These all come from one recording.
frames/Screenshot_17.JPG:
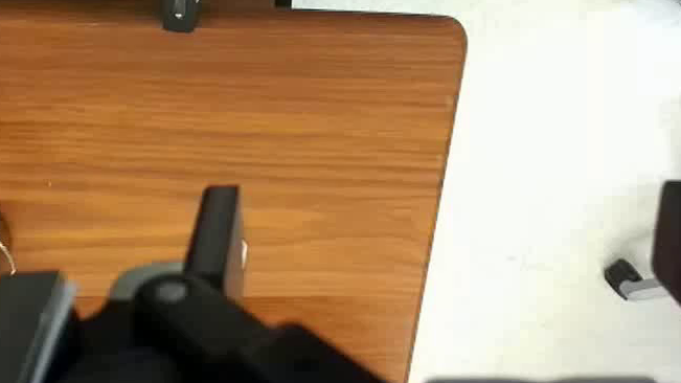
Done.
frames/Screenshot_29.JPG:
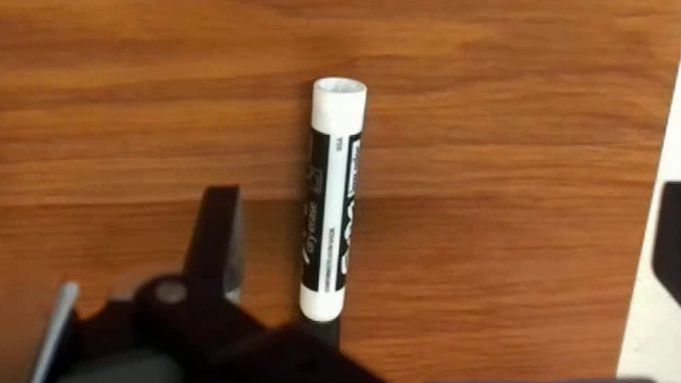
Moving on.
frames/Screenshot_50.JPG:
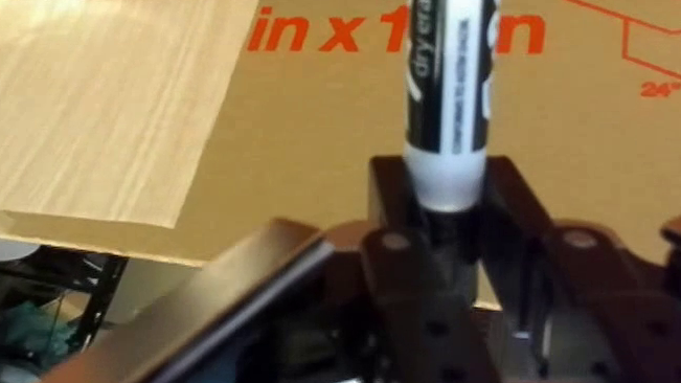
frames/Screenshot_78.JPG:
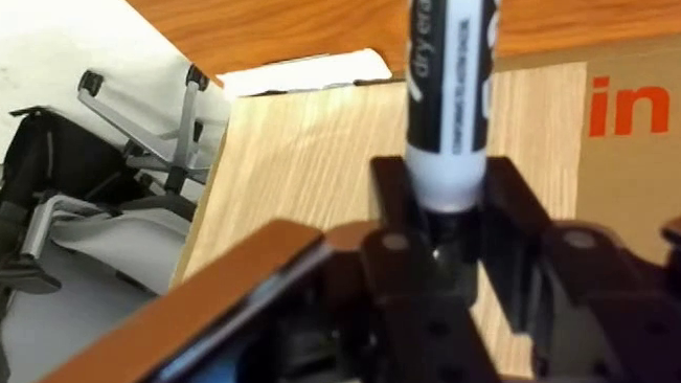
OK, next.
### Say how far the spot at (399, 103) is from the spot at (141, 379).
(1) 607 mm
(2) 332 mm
2

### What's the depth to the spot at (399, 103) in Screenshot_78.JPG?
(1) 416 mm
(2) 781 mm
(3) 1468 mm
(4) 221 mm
1

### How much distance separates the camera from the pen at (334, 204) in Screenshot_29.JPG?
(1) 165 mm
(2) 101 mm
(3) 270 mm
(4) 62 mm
3

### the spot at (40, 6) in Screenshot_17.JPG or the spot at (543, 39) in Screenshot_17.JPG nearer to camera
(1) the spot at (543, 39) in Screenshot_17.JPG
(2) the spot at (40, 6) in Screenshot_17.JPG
2

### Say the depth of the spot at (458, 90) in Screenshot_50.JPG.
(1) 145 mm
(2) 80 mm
1

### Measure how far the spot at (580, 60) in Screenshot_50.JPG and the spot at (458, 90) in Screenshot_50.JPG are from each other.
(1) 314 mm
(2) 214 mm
2

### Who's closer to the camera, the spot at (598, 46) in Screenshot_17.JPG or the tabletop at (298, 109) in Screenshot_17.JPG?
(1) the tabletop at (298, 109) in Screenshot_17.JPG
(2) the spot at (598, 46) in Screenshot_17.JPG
1

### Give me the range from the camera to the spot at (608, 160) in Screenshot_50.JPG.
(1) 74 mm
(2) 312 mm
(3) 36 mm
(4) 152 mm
2

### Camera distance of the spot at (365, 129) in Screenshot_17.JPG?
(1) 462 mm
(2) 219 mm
1

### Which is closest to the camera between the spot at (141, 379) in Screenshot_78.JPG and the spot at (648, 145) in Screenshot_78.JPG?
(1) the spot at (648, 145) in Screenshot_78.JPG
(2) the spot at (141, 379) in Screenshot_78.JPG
2

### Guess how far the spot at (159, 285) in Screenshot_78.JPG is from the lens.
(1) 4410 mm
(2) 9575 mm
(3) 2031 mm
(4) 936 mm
3

